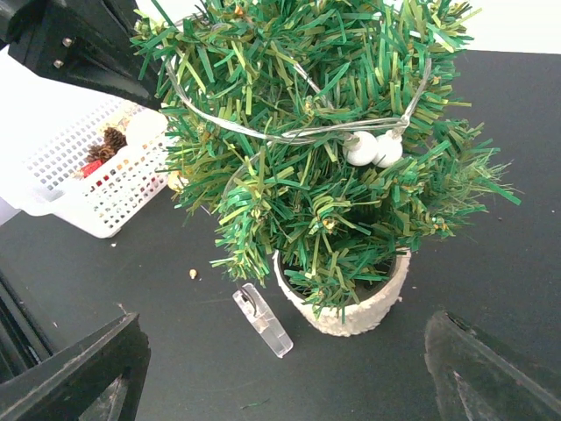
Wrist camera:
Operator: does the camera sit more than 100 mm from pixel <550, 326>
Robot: yes
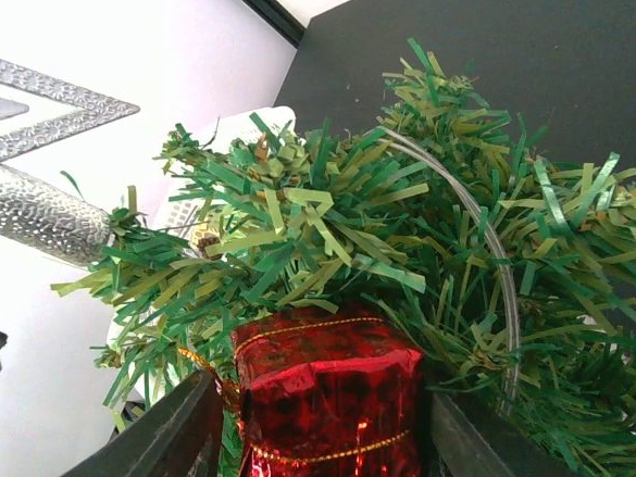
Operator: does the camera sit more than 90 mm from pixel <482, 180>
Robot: yes
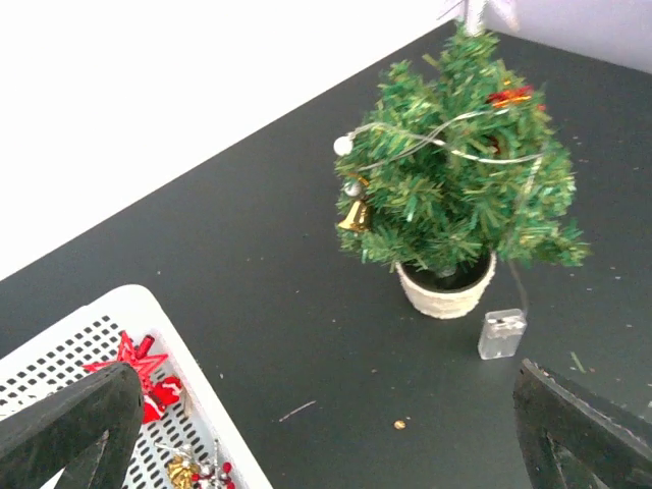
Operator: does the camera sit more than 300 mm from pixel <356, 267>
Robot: yes
